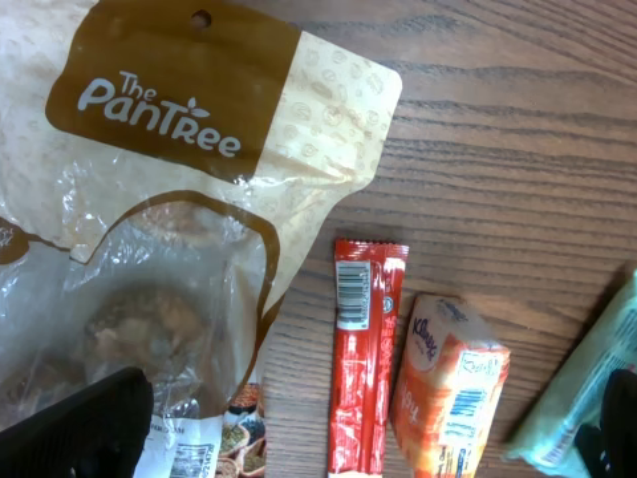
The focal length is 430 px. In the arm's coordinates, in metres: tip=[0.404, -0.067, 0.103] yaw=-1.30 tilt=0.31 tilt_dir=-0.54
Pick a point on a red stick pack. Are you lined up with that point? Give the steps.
Red stick pack: at (368, 263)
Going straight down, the gripper lands at: (314, 256)
Gap right in the image ≈ 0.022 m
Gap up in the image ≈ -0.002 m
Image right, in the arm's axes = (cos(yaw), sin(yaw)) = (cos(-1.30), sin(-1.30)) = (0.267, -0.964)
Image up, in the arm's axes = (-sin(yaw), cos(yaw)) = (0.964, 0.267)
Move = gap right × image right + gap up × image up = 0.022 × (0.267, -0.964) + (-0.002) × (0.964, 0.267) = (0.004, -0.022) m
New position = tip + move = (0.404, -0.067) + (0.004, -0.022) = (0.408, -0.089) m
Distance to move = √(0.004² + (-0.022)²) = 0.022 m
Lined up (within 0.02 m)? 0.022 ≥ 0.02, so no
